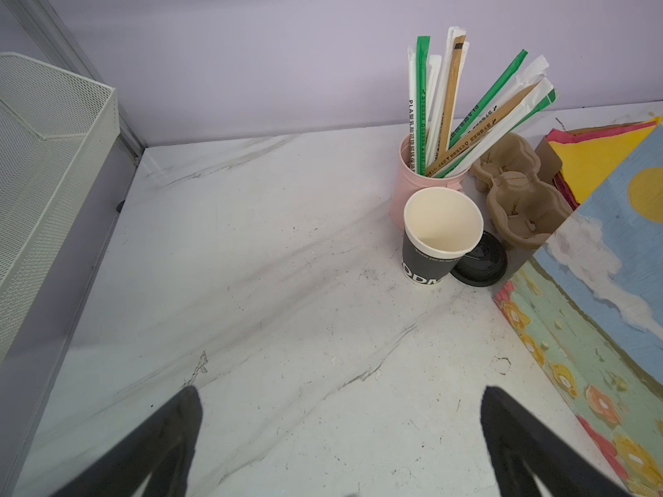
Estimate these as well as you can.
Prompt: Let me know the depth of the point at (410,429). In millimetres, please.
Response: 309

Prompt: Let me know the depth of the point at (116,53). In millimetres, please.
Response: 477

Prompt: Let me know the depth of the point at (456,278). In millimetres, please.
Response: 391

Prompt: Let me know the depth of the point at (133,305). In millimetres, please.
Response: 409

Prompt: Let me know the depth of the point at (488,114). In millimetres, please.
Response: 327

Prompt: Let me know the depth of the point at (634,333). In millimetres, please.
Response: 214

